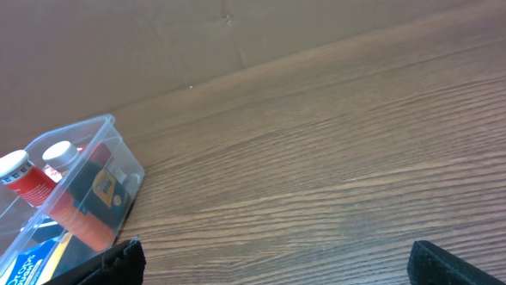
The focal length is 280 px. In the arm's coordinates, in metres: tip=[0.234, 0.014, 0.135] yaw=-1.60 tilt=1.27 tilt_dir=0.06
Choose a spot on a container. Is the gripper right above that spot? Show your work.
Container: pixel (18, 216)
Where the gripper would land: below the image
Offset right in the image ~ -0.375 m
Offset up in the image ~ 0.158 m
Image right, in the arm's axes = (cos(yaw), sin(yaw)) = (cos(-1.60), sin(-1.60)) = (-0.029, -1.000)
Image up, in the arm's axes = (-sin(yaw), cos(yaw)) = (1.000, -0.029)
Move = offset right * image right + offset up * image up = -0.375 * (-0.029, -1.000) + 0.158 * (1.000, -0.029) = (0.169, 0.370) m
Target = tip + move = (0.234, 0.014) + (0.169, 0.370) = (0.403, 0.384) m
Length of the move = sqrt(0.169**2 + 0.370**2) = 0.407 m
Lined up (within 0.02 m)? 0.407 >= 0.02, so no
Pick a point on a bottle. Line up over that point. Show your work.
Bottle: pixel (23, 177)
Where the gripper would land: below the image
Offset right in the image ~ -0.257 m
Offset up in the image ~ 0.129 m
Image right, in the arm's axes = (cos(yaw), sin(yaw)) = (cos(-1.60), sin(-1.60)) = (-0.029, -1.000)
Image up, in the arm's axes = (-sin(yaw), cos(yaw)) = (1.000, -0.029)
Move = offset right * image right + offset up * image up = -0.257 * (-0.029, -1.000) + 0.129 * (1.000, -0.029) = (0.136, 0.253) m
Target = tip + move = (0.234, 0.014) + (0.136, 0.253) = (0.370, 0.267) m
Length of the move = sqrt(0.136**2 + 0.253**2) = 0.287 m
Lined up to begin with (within 0.02 m)? 0.287 >= 0.02, so no
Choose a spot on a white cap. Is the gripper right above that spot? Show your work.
White cap: pixel (60, 156)
Where the gripper would land: below the image
Offset right in the image ~ -0.253 m
Offset up in the image ~ 0.169 m
Image right, in the arm's axes = (cos(yaw), sin(yaw)) = (cos(-1.60), sin(-1.60)) = (-0.029, -1.000)
Image up, in the arm's axes = (-sin(yaw), cos(yaw)) = (1.000, -0.029)
Move = offset right * image right + offset up * image up = -0.253 * (-0.029, -1.000) + 0.169 * (1.000, -0.029) = (0.176, 0.248) m
Target = tip + move = (0.234, 0.014) + (0.176, 0.248) = (0.410, 0.262) m
Length of the move = sqrt(0.176**2 + 0.248**2) = 0.304 m
Lined up (within 0.02 m)? 0.304 >= 0.02, so no
